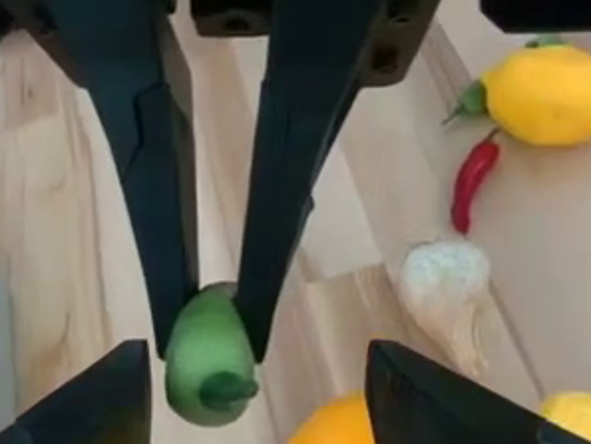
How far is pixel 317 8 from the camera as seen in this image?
0.373 ft

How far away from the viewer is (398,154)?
38.7 cm

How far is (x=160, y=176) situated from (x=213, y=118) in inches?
12.23

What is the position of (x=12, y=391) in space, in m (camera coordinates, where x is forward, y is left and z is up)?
(0.332, 0.155, -0.093)

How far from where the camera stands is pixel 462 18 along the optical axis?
17.06 inches

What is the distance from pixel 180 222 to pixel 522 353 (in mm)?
245

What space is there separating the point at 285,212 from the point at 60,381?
0.271 meters

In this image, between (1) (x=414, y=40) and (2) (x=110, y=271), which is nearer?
(1) (x=414, y=40)

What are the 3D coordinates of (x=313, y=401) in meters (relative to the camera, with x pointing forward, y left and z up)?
(0.318, -0.008, -0.088)

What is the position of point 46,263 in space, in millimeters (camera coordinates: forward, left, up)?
(381, 154, -26)

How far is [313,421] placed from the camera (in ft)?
0.908

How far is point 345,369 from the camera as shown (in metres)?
0.324

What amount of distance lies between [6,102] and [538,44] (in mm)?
356

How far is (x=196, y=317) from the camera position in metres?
0.110

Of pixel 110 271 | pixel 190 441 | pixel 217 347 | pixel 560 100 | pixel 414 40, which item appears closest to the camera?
pixel 217 347

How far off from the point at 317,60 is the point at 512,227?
26.1 centimetres

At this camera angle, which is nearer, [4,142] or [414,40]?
[414,40]

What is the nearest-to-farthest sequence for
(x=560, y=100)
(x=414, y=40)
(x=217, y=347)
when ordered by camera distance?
(x=217, y=347) → (x=414, y=40) → (x=560, y=100)

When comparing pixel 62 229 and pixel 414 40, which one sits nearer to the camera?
pixel 414 40

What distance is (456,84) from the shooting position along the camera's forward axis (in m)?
0.406

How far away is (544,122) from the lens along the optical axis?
35.3 centimetres

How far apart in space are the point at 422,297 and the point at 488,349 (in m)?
0.045

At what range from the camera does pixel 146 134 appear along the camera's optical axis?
0.388 feet
